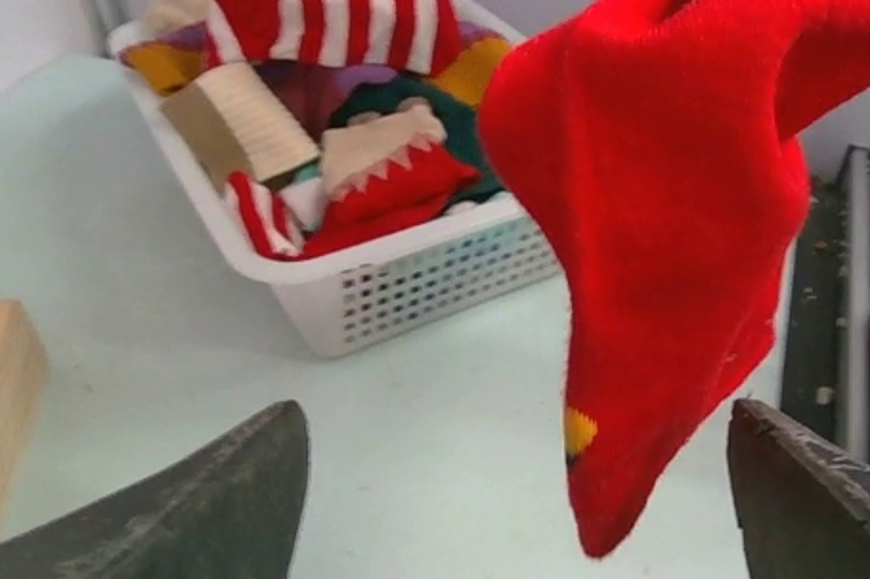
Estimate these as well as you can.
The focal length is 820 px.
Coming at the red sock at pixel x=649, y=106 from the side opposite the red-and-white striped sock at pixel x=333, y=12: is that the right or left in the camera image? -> right
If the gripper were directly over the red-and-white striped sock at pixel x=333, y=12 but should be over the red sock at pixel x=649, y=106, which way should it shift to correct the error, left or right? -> right
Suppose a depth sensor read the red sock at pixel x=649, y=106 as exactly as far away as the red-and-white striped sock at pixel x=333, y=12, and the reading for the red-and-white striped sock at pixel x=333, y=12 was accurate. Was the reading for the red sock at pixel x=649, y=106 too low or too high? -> too high
